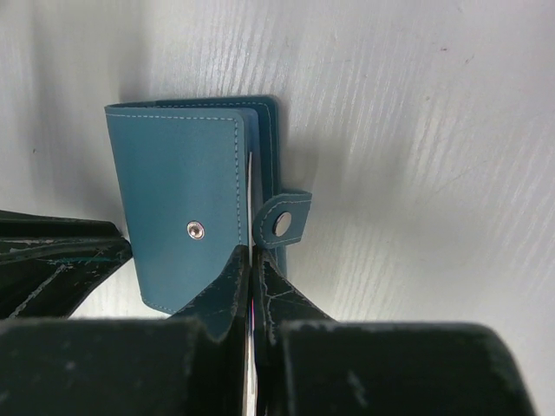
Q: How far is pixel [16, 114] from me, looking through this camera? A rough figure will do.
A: 20 centimeters.
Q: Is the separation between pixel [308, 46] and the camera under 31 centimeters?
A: Yes
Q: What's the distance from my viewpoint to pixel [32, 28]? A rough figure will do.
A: Around 17 centimeters.
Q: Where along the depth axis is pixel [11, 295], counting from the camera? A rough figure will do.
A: Estimated at 15 centimeters.
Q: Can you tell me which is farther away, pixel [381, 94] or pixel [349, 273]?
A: Pixel [349, 273] is further.
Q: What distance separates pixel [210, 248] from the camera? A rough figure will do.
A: 16 centimeters from the camera.
